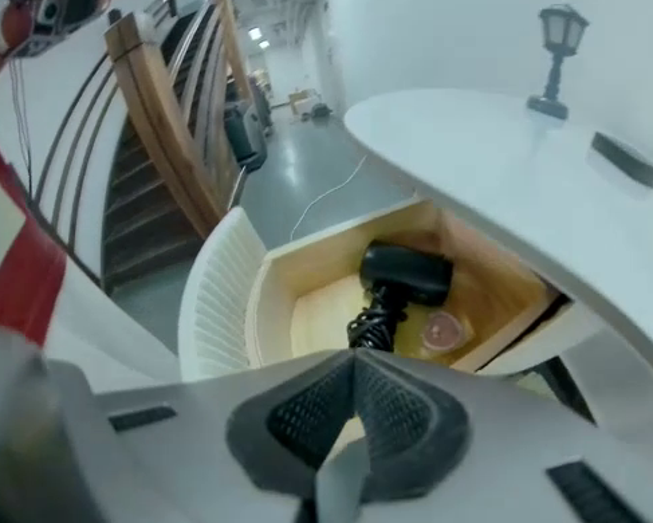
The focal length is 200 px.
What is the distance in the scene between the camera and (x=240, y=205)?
1.601 m

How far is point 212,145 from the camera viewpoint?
4.179 ft

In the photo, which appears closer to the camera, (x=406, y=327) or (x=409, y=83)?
(x=406, y=327)

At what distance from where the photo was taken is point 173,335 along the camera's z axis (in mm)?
1090

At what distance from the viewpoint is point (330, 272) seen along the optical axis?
30.3 centimetres

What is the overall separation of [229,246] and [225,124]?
6.597ft

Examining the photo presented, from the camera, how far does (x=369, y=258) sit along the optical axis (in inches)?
10.34

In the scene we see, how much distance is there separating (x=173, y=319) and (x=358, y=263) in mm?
1379

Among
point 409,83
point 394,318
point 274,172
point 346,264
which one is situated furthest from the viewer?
point 274,172

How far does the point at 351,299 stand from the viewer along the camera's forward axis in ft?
0.969

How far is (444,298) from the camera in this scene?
0.761 feet

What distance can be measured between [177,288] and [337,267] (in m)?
1.443

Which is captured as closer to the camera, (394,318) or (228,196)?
(394,318)

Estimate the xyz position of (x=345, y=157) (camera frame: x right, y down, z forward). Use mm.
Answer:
(163, -992, 1779)

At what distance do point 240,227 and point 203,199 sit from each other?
0.880m

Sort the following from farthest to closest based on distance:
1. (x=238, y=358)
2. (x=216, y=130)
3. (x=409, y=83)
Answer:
(x=216, y=130) > (x=409, y=83) > (x=238, y=358)

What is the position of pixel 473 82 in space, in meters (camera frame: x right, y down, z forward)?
(0.537, -0.677, 0.471)

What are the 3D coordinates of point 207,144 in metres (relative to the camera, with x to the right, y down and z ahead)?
(-0.858, -0.798, 1.205)

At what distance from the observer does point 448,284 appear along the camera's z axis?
226mm

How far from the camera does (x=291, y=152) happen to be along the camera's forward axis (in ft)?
6.932

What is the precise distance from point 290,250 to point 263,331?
10.6cm

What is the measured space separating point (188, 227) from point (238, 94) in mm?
1789

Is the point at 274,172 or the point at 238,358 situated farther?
the point at 274,172
